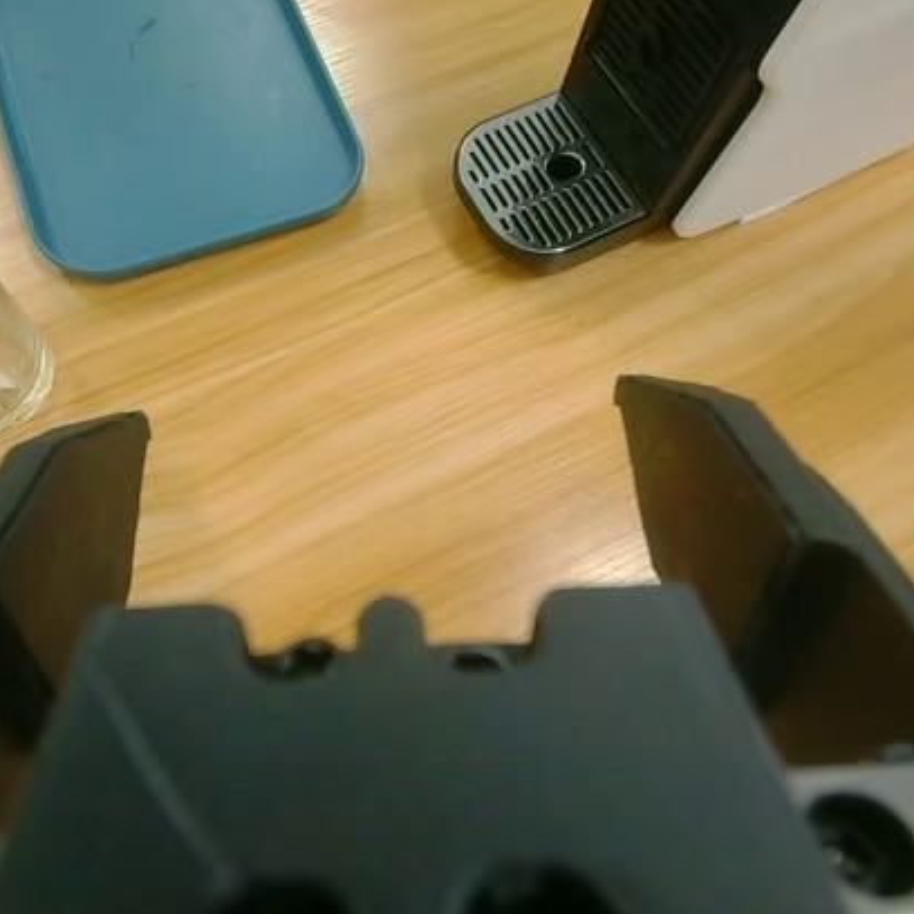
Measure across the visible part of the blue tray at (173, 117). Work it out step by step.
True size ≈ 17.3 cm
Opposite edges: (3, 123), (310, 35)
Apparent size = √((310 − 3)² + (123 − 35)²) = 319 px
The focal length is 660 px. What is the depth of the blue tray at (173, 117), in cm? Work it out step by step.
Distance = focal length × true size / apparent size = 660 × 17.3 / 319 = 35.8 cm
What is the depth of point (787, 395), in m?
0.327
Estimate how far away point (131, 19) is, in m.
0.374
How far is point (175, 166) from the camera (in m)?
0.347
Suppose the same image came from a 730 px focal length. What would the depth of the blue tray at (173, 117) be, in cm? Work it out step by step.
Distance = focal length × true size / apparent size = 730 × 17.3 / 319 = 39.6 cm
